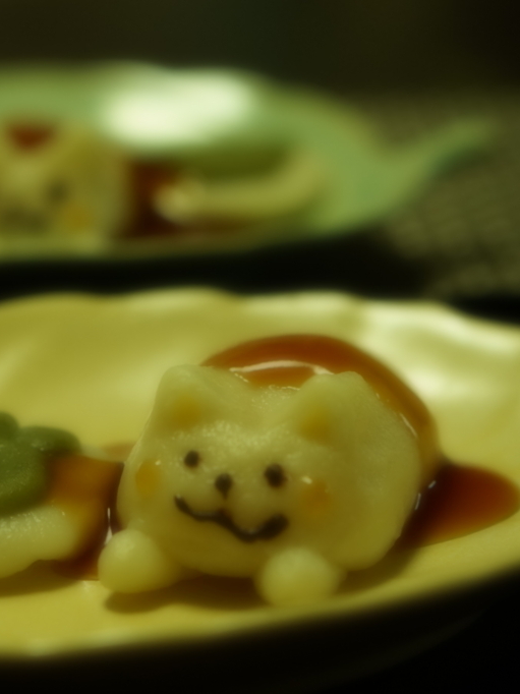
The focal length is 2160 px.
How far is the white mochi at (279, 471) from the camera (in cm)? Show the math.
Endpoints: (119, 485), (422, 485)
True size ≈ 6.3 cm
Size in the image = 422 − 119 = 303 px
Depth = focal length × true size ÷ size in the image = 2160 × 6.3 ÷ 303 = 44.9 cm
